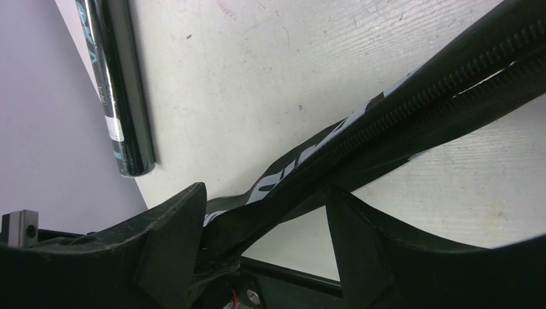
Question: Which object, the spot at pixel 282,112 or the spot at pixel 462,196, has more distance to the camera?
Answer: The spot at pixel 282,112.

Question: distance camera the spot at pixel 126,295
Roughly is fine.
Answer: 63 mm.

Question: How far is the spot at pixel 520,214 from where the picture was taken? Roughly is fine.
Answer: 199 mm.

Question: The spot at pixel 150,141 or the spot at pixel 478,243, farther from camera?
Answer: The spot at pixel 150,141.

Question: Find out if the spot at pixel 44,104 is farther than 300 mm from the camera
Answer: Yes.

